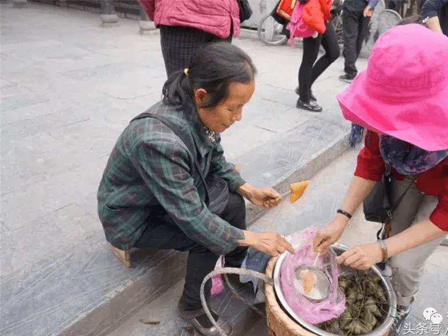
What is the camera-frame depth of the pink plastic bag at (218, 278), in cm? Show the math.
Opposite edges: (219, 256), (219, 294)
Physical size across the view ~ 21.4 cm
Size in the image = 294 - 256 = 38 px
Focal length ~ 380 px
Distance from the camera = focal length * physical size / size in the image = 380 * 21.4 / 38 = 214.0 cm
